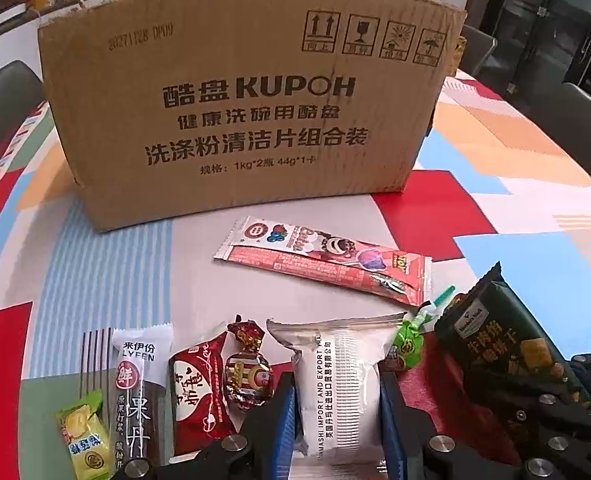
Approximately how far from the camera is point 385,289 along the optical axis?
0.176m

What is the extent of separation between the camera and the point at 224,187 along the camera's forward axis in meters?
0.208

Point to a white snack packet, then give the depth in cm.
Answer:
(339, 385), 9.6 cm

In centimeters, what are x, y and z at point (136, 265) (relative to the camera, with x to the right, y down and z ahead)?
(-10.0, 1.2, 19.0)

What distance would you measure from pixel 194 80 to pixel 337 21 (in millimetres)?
76

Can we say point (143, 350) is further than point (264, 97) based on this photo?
No

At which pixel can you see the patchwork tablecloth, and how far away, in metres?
(529, 192), 0.283 metres

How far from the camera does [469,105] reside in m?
0.441

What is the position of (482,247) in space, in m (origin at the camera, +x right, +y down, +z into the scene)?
(0.137, 0.001, 0.217)

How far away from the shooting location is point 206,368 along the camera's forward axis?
0.426 feet

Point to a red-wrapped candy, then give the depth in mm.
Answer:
[246, 369], 132 mm

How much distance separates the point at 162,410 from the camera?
0.129 meters

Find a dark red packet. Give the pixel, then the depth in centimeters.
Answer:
[197,390], 12.3 centimeters

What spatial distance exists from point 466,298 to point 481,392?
4.6 centimetres

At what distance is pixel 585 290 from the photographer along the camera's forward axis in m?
0.196

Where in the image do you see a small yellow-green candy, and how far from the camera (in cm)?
(83, 439), 10.6 cm

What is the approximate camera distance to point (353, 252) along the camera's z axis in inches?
7.48

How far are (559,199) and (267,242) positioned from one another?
333mm

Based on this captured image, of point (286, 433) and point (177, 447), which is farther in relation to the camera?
point (177, 447)

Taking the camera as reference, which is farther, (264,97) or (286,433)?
(264,97)

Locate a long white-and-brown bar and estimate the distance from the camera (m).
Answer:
(138, 390), 0.124 m

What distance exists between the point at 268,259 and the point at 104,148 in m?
0.118

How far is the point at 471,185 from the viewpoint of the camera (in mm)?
274
